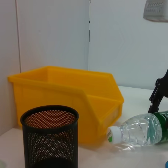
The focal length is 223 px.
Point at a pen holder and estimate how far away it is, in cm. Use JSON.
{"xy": [49, 141], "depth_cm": 29.7}
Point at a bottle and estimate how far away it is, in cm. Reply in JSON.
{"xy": [138, 128], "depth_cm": 41.8}
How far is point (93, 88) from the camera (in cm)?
53.1
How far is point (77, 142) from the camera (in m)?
0.332
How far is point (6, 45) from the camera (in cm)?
45.2
